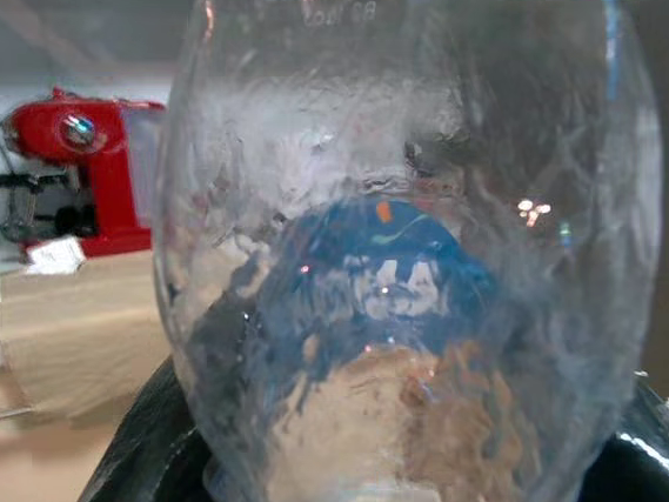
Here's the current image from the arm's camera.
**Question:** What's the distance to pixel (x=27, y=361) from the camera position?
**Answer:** ~50.0 centimeters.

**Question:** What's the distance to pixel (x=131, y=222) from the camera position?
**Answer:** ~84.4 centimeters.

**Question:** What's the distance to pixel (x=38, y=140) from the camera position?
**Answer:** ~77.8 centimeters.

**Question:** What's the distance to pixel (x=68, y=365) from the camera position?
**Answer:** ~51.4 centimeters.

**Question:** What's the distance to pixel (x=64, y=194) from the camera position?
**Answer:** ~91.0 centimeters.

